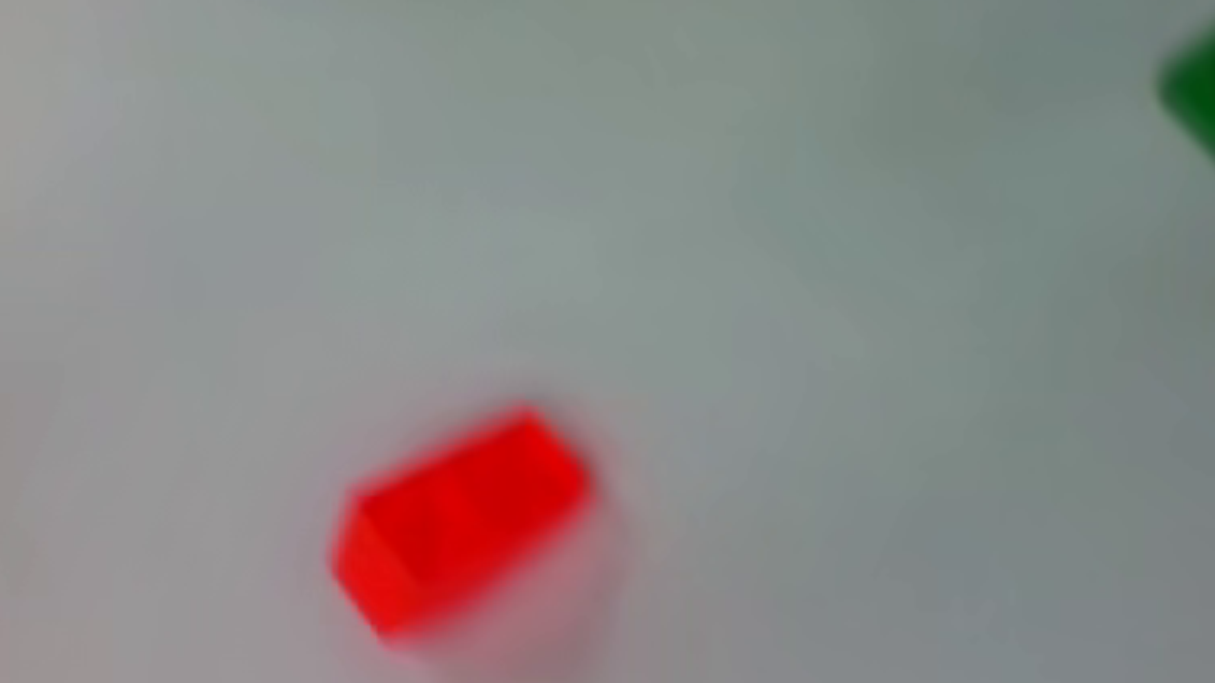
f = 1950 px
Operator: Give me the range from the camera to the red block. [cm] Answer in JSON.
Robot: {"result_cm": 26.7}
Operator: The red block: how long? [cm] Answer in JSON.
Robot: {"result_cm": 3.6}
